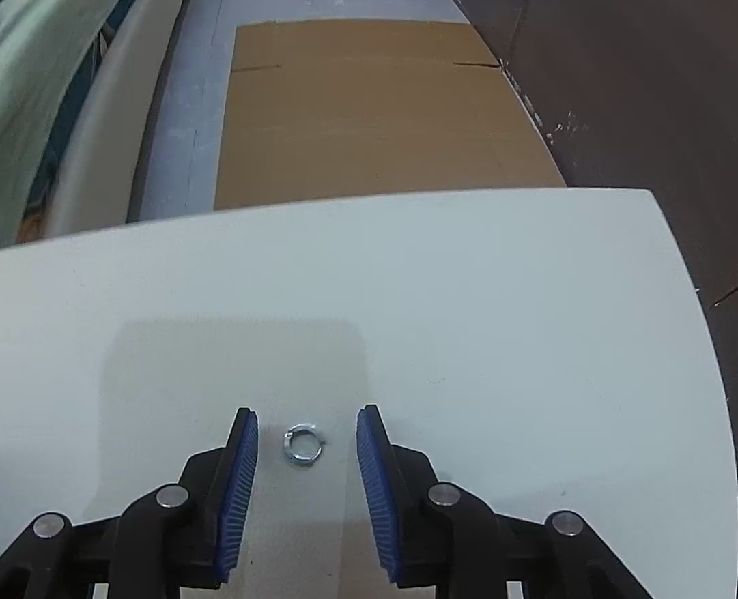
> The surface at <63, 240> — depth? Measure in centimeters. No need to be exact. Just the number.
15
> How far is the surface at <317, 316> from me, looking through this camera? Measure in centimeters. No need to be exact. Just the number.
15
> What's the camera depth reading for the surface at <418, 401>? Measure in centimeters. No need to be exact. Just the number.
14
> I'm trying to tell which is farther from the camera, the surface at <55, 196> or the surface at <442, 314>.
surface at <55, 196>
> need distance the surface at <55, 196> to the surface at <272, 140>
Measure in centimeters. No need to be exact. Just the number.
49
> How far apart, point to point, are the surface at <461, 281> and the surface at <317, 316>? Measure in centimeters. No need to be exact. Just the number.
6
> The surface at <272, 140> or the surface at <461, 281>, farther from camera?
surface at <272, 140>
